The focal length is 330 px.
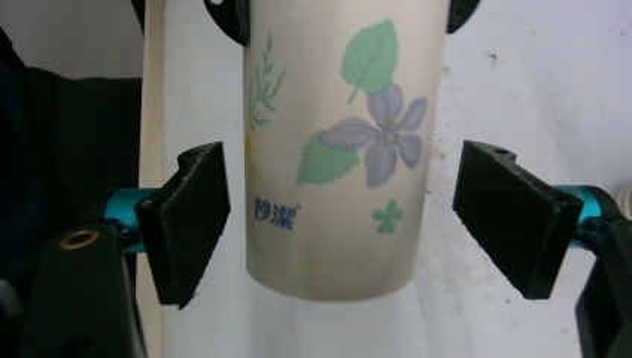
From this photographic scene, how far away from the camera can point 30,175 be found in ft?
0.858

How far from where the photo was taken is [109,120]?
31.4cm

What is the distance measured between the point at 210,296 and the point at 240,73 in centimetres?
14.6

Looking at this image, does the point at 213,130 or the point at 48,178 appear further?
the point at 48,178

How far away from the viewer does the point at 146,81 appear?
21.3 centimetres

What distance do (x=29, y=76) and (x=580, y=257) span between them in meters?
0.478

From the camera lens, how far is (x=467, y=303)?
19.2 centimetres

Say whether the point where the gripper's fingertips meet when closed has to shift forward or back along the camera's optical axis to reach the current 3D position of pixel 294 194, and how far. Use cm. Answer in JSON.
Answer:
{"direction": "back", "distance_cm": 2.4}

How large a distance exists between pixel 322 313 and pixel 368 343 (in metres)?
0.030

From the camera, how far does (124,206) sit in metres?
0.080

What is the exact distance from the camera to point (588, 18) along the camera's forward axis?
1.011ft

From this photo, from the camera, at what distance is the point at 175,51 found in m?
0.224

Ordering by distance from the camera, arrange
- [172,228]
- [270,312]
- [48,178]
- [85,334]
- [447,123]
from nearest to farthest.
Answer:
[85,334], [172,228], [270,312], [447,123], [48,178]

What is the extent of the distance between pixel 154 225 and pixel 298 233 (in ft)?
0.123

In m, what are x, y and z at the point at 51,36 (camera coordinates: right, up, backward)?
(-0.752, 0.404, -0.916)

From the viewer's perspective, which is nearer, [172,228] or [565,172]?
[172,228]

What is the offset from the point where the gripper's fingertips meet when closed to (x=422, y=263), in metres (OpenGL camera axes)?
(0.056, -0.045, -0.085)

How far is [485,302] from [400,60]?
0.182 metres

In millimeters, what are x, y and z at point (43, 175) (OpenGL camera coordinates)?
(-230, 3, -272)

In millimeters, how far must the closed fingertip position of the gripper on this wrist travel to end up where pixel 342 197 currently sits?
26

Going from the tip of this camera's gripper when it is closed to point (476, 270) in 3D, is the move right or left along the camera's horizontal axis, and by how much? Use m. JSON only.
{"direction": "right", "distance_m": 0.091}

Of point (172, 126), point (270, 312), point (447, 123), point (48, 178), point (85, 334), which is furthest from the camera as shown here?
point (48, 178)

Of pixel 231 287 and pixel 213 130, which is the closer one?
pixel 231 287

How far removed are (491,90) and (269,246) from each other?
9.59 inches

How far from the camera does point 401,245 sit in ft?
0.315

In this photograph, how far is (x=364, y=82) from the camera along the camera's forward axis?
2.69 inches

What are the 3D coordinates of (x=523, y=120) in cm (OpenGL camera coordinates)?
(16.2, 4.5, -25.0)
